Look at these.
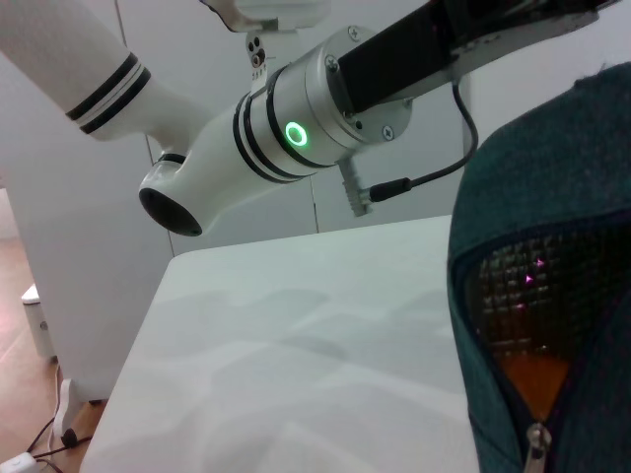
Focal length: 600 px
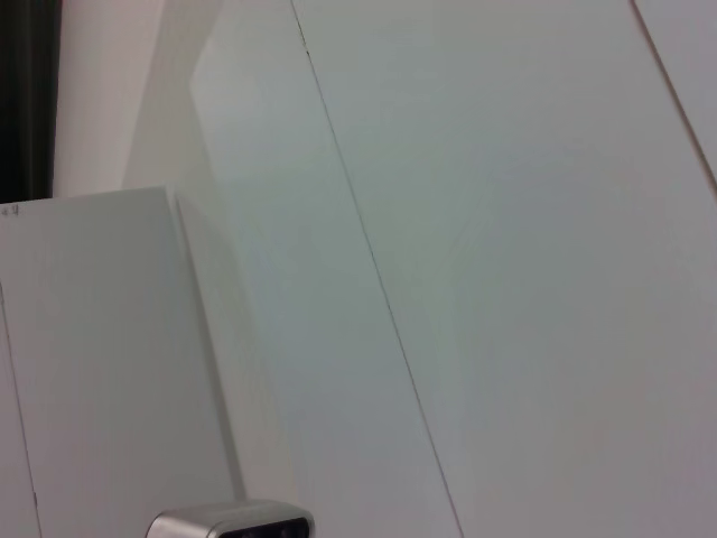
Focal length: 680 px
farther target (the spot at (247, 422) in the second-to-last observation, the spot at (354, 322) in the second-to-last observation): The spot at (354, 322) in the second-to-last observation
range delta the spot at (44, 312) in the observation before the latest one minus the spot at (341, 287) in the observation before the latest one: 989 mm
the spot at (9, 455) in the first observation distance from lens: 1571 mm
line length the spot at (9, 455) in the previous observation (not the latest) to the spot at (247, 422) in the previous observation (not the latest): 1485 mm
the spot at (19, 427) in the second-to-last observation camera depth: 1687 mm
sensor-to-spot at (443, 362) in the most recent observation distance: 669 mm
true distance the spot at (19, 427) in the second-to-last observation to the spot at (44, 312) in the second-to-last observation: 382 mm
